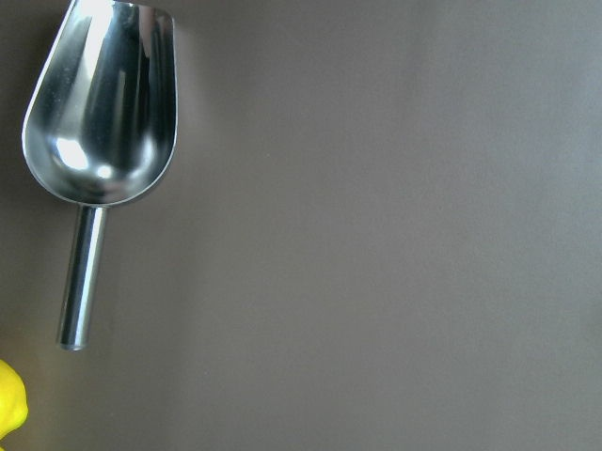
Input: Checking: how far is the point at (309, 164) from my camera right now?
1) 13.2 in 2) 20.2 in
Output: 1
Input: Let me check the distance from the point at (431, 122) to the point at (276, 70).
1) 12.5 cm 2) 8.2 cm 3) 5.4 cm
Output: 1
